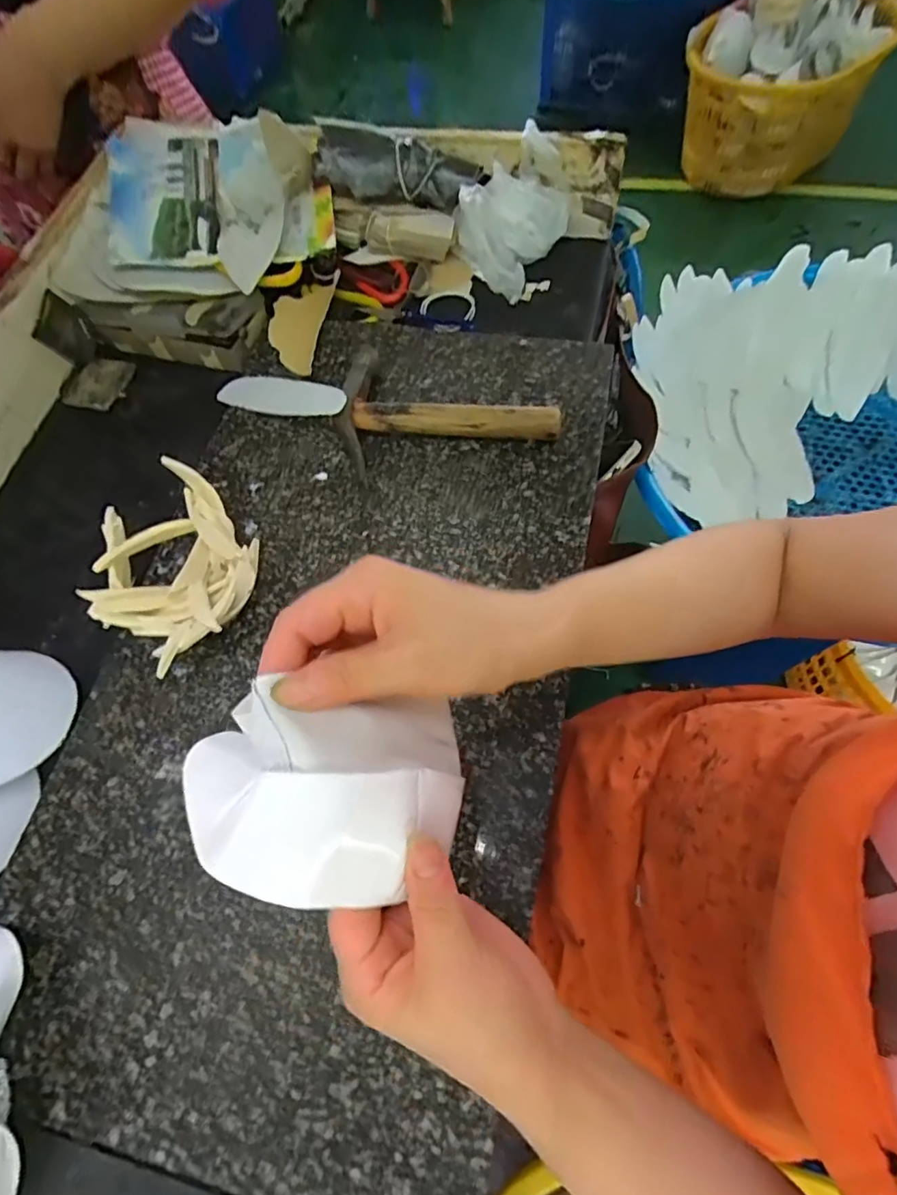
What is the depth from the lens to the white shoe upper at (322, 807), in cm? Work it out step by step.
Edges: (181, 785), (464, 785)
Physical size across the line of sight ≈ 12.4 cm
Size in the image = 464 - 181 = 283 px
Focal length ≈ 540 px
Distance = focal length * physical size / size in the image = 540 * 12.4 / 283 = 23.7 cm
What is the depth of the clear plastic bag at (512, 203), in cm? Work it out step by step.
Edges: (529, 120), (529, 300)
Physical size across the line of sight ≈ 17.6 cm
Size in the image = 300 - 120 = 180 px
Distance = focal length * physical size / size in the image = 540 * 17.6 / 180 = 52.8 cm
